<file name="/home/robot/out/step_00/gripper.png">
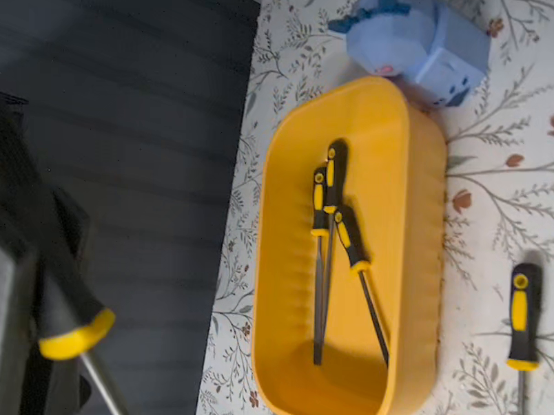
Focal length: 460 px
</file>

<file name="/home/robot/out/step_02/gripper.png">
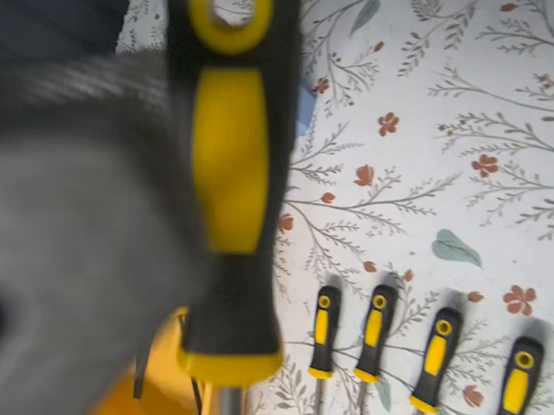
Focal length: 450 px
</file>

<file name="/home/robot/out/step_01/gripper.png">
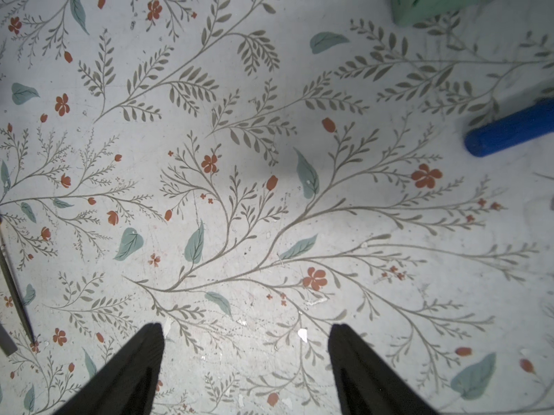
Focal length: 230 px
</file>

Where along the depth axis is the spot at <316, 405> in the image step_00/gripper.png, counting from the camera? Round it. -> 0.37 meters
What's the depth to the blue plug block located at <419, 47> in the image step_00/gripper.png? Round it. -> 0.32 meters
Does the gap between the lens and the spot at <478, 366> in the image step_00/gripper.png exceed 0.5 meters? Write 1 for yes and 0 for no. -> 0
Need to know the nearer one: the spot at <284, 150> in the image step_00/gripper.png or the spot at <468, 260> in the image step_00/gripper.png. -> the spot at <468, 260> in the image step_00/gripper.png
